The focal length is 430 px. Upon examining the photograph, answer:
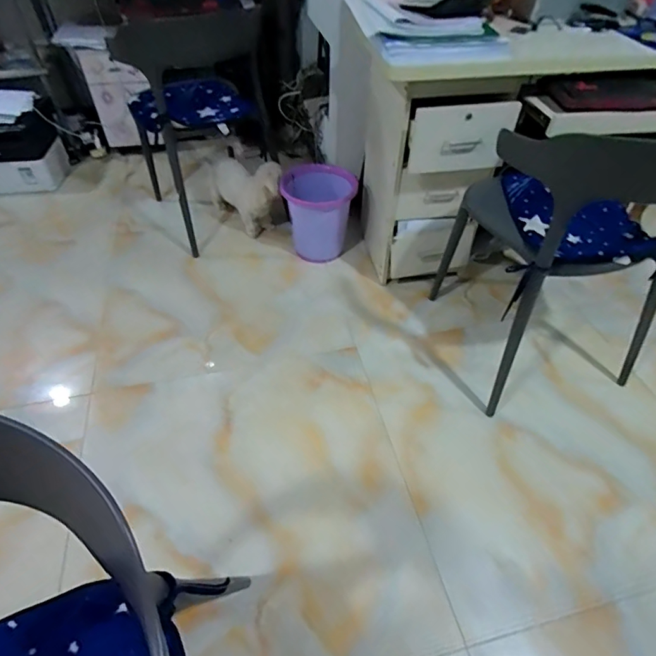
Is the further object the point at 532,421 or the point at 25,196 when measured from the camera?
the point at 25,196

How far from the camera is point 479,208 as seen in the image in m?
1.209

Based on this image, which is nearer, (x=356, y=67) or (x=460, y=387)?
(x=460, y=387)

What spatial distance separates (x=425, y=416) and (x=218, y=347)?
69.0cm

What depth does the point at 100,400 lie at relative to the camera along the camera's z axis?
127.9 centimetres

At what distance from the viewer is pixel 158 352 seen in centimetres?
140.7

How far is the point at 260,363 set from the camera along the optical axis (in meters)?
1.360

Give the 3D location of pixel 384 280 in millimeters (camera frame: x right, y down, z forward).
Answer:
(210, -178, 1607)

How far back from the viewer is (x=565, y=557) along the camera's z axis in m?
0.993

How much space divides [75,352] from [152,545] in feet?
2.381

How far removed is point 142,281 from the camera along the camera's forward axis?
1.626 meters

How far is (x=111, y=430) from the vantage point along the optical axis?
120.4cm

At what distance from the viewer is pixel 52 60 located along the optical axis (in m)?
2.222

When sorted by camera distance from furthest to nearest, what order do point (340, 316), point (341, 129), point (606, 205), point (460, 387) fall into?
point (341, 129) > point (340, 316) > point (460, 387) > point (606, 205)

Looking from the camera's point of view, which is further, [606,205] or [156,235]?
[156,235]

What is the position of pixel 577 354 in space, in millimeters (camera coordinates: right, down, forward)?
(829, 87, 1433)

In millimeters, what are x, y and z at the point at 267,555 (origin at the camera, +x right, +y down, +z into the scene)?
(-139, 518, 984)

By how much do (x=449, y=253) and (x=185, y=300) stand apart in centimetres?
94.6

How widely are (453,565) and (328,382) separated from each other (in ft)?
1.861

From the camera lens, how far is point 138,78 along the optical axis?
80.44 inches

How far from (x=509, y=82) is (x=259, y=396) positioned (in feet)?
3.589

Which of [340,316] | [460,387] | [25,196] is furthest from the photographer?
[25,196]

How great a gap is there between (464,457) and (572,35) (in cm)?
123.2
